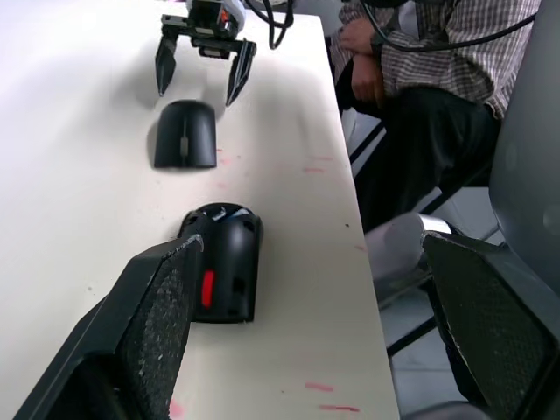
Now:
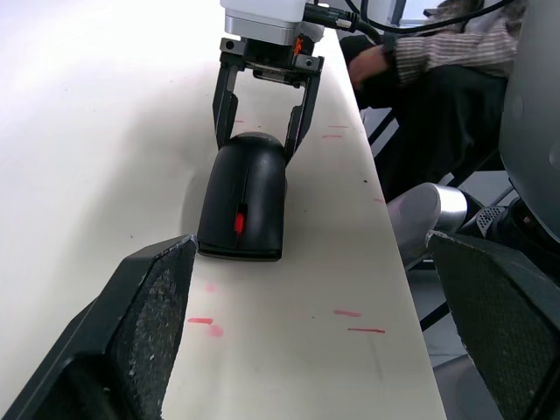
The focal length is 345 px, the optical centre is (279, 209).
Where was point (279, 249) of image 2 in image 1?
[250, 312]
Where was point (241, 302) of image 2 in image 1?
[205, 374]
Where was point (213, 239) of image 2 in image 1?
hidden
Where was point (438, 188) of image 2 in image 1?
[422, 217]
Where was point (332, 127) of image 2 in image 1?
[315, 158]
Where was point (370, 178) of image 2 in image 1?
[352, 222]
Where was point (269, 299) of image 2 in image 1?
[236, 370]
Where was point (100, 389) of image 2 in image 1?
on the gripper
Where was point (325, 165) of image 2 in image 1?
[306, 205]
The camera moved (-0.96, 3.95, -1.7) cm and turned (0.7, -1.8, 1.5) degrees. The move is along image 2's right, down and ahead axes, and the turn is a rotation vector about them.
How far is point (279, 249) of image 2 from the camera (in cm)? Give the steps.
Same point in image 1: (250, 312)
Lens distortion: small
With the camera's turn undone = (250, 312) rotated by (-0.7, 1.8, -1.5) degrees = (264, 317)
Shift in y = 317 − 249 = 68 px
Pixels from centre = 317 − 209 = 108 px
Depth = (focal length × move down − pixels from centre × move ahead) / shift = (345 × 3.95 − 108 × (-1.7)) / 68 = (1362.75 − (-183.6)) / 68 = 1546.35 / 68 = 22.7 cm
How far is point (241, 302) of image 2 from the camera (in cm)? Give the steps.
Same point in image 1: (205, 374)
Lens distortion: small
With the camera's turn undone = (205, 374) rotated by (-0.7, 1.8, -1.5) degrees = (220, 380)
Shift in y = 380 − 302 = 78 px
Pixels from centre = 380 − 209 = 171 px
Depth = (focal length × move down − pixels from centre × move ahead) / shift = (345 × 3.95 − 171 × (-1.7)) / 78 = (1362.75 − (-290.7)) / 78 = 1653.45 / 78 = 21.2 cm
